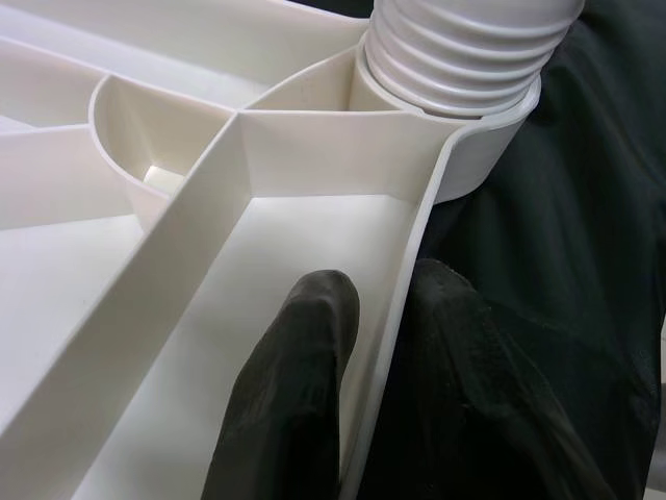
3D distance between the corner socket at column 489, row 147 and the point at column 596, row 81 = 122 mm
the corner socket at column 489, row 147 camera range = 136 mm
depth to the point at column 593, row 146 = 183 mm
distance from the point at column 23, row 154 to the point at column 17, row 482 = 89 mm
